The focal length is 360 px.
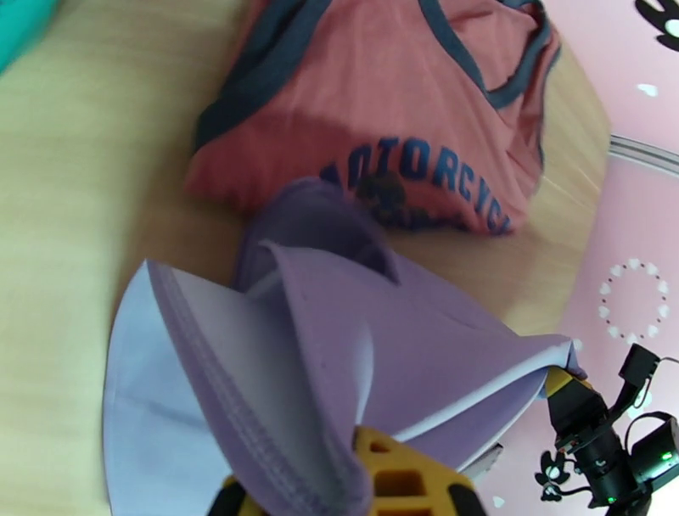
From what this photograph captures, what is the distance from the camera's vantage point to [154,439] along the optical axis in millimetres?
198

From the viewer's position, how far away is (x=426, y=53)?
0.185m

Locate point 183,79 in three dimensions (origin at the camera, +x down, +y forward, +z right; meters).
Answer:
(-0.092, 0.144, -0.079)

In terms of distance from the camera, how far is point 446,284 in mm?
286

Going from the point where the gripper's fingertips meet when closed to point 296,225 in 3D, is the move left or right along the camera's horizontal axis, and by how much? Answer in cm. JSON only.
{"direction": "left", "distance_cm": 2.8}

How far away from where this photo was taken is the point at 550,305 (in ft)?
1.681

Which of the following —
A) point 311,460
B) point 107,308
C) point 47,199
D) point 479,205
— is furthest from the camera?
point 479,205

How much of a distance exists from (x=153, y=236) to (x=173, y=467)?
175mm

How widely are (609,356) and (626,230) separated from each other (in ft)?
0.845

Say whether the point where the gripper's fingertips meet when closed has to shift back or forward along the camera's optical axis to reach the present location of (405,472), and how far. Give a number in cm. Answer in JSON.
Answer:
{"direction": "back", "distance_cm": 2.3}

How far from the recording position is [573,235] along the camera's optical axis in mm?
481

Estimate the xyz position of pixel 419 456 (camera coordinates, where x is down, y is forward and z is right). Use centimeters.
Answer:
(4.3, 7.2, 1.7)

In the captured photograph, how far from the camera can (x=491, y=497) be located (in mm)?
711

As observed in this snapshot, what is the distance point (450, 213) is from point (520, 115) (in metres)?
0.123

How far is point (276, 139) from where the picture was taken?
6.12 inches

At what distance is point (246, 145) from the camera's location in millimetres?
148

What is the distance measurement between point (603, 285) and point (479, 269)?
465 mm

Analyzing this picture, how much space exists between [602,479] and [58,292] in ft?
1.635

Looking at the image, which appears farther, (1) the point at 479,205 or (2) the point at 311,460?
(1) the point at 479,205

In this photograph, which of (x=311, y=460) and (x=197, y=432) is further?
(x=197, y=432)

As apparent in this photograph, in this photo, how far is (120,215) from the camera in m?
0.151

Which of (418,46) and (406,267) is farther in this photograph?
(406,267)

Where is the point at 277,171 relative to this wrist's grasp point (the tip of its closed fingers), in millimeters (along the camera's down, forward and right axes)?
(-93, 75, -33)

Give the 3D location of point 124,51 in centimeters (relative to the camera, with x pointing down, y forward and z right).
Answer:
(-10.3, 12.0, -10.6)

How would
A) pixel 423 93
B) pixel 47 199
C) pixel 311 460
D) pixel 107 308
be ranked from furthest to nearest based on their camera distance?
1. pixel 423 93
2. pixel 107 308
3. pixel 47 199
4. pixel 311 460

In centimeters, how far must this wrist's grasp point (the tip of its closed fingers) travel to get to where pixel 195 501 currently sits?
23.9
